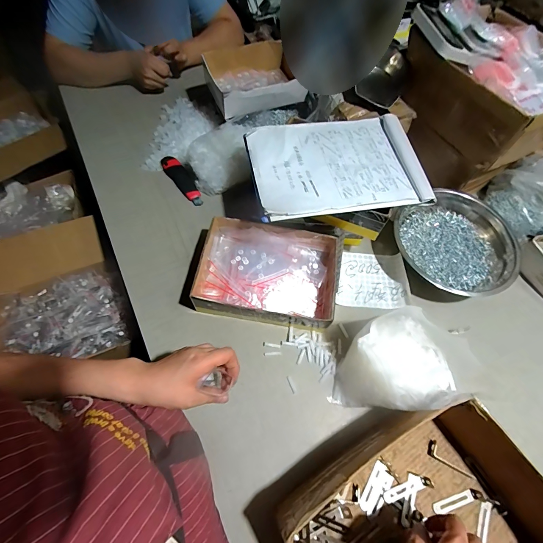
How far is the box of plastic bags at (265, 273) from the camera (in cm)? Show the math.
Opposite edges: (199, 262), (338, 284)
Physical size: about 27.5 cm
Size in the image = sqrt((338 - 199)^2 + (284 - 262)^2) = 141 px
Focal length: about 300 px
Distance = focal length * physical size / size in the image = 300 * 27.5 / 141 = 58.5 cm
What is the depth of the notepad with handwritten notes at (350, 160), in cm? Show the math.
Opposite edges: (253, 175), (417, 157)
Physical size: about 30.8 cm
Size in the image = sqrt((417 - 253)^2 + (175 - 157)^2) = 165 px
Distance = focal length * physical size / size in the image = 300 * 30.8 / 165 = 56.0 cm
